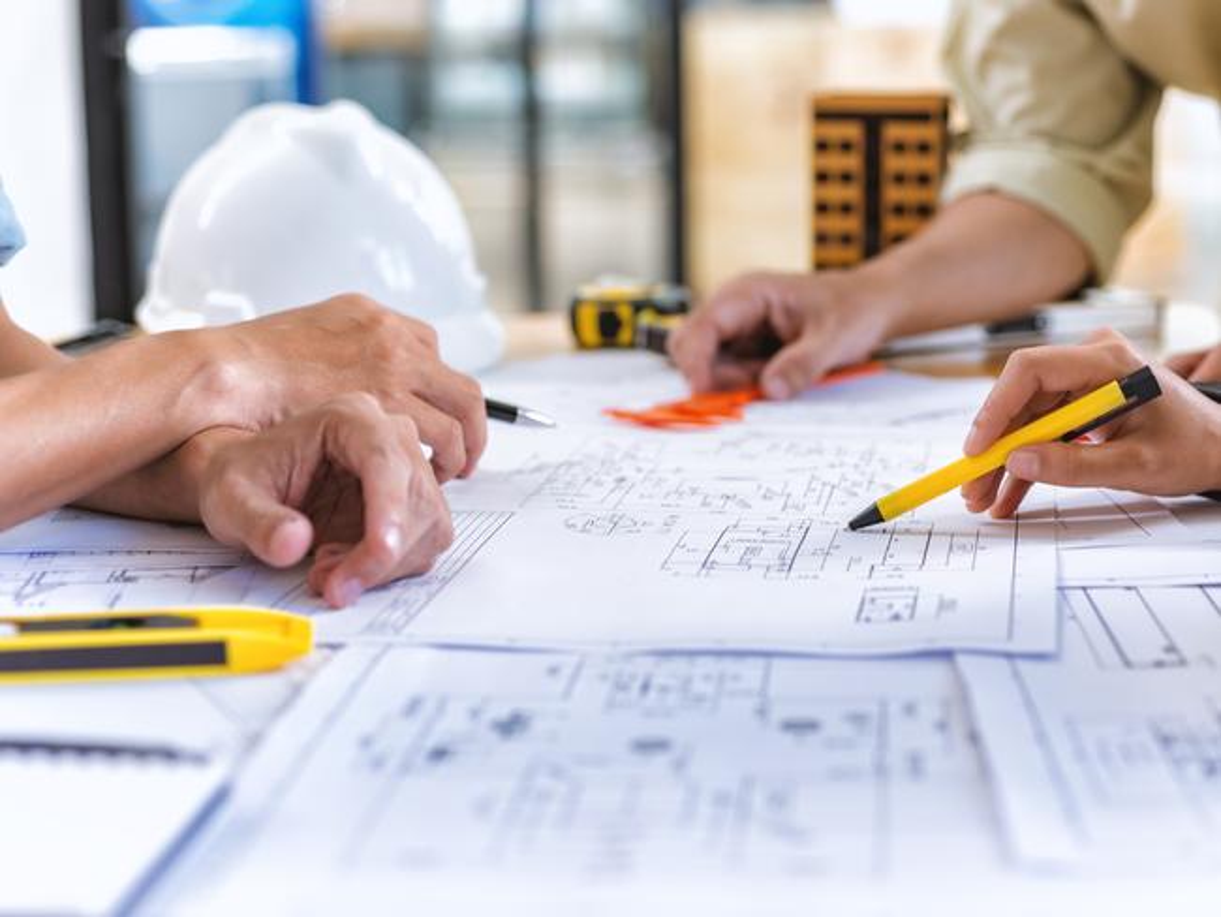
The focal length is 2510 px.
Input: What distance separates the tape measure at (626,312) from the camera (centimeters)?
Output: ~172.2 centimeters
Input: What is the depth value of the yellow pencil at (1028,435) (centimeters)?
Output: ~115.3 centimeters
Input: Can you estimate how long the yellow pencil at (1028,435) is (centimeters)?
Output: ~15.5 centimeters
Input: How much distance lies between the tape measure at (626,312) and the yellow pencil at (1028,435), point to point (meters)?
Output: ~0.604 meters
